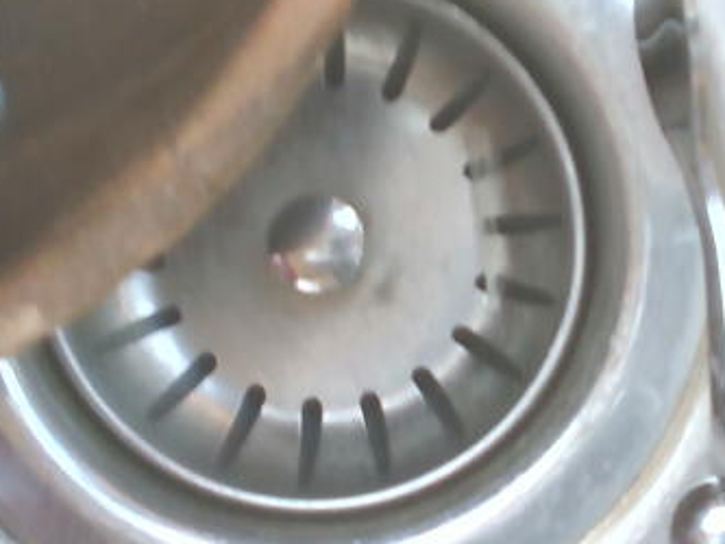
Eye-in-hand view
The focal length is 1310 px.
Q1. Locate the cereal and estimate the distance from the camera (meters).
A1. not found

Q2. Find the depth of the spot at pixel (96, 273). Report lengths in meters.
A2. 0.124 m

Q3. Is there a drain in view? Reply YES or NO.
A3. YES

